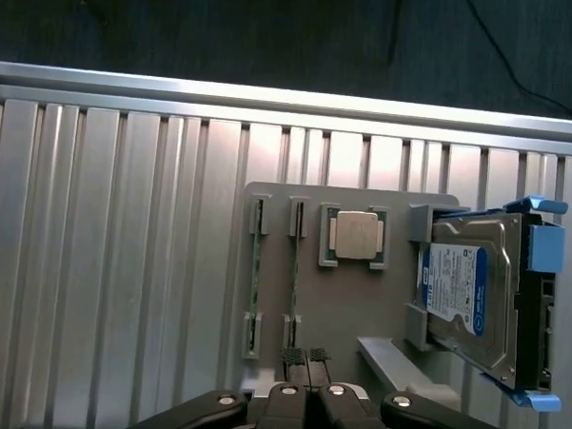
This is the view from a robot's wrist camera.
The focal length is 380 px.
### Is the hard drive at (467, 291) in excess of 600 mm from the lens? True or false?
False.

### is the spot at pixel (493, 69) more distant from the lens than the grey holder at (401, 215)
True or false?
True.

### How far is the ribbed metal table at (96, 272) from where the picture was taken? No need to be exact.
354 mm.

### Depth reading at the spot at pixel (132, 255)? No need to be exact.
356 mm.

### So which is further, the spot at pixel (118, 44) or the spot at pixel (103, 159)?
The spot at pixel (118, 44).

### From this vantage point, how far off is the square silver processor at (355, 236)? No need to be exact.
344 mm.

